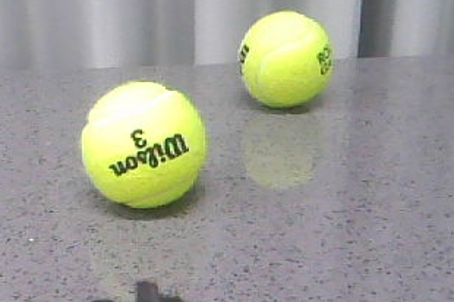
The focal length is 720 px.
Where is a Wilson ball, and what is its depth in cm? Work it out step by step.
Position in the image: (145, 142)
Edges: (143, 82), (143, 207)
Size in pixels = 207 - 82 = 125 px
Real size ≈ 6.9 cm
Depth = focal length · real size / size in pixels = 720 · 6.9 / 125 = 39.7 cm
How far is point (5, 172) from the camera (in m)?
0.48
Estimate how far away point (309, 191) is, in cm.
41.9
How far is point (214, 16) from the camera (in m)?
0.65
